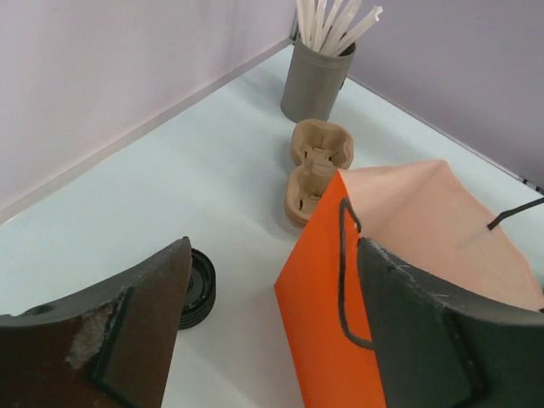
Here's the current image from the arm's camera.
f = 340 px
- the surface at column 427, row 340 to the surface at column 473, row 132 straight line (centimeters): 85
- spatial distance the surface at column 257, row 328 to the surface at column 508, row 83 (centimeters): 69
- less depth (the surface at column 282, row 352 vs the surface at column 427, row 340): surface at column 427, row 340
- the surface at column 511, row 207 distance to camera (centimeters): 66
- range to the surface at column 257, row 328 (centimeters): 45
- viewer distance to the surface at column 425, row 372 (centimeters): 8
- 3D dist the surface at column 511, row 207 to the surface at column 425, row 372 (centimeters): 73
